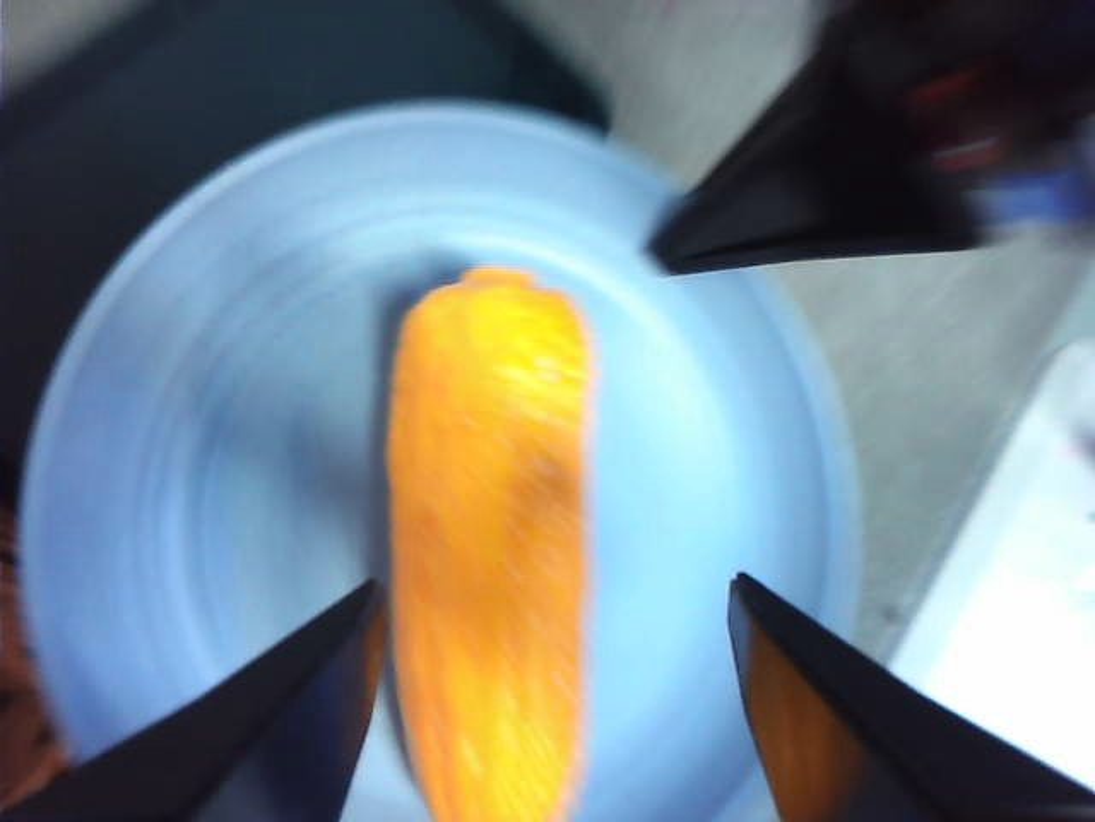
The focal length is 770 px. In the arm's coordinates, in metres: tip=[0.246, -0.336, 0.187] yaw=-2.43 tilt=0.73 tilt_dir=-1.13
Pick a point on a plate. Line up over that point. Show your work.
Plate: pixel (207, 492)
Going straight down, the gripper lands at: (495, 630)
Gap right in the picture: about -0.073 m
Gap up in the picture: about 0.035 m
Picture right, in the arm's axes = (cos(yaw), sin(yaw)) = (cos(-2.43), sin(-2.43)) = (-0.757, -0.653)
Picture up, in the arm's axes = (-sin(yaw), cos(yaw)) = (0.653, -0.757)
Move = gap right * picture right + gap up * picture up = -0.073 * (-0.757, -0.653) + 0.035 * (0.653, -0.757) = (0.078, 0.021) m
Goal = tip + move = (0.246, -0.336) + (0.078, 0.021) = (0.324, -0.315) m
Distance to move = sqrt(0.078^2 + 0.021^2) = 0.081 m
Already lined up (within 0.02 m)? 0.081 >= 0.02, so no
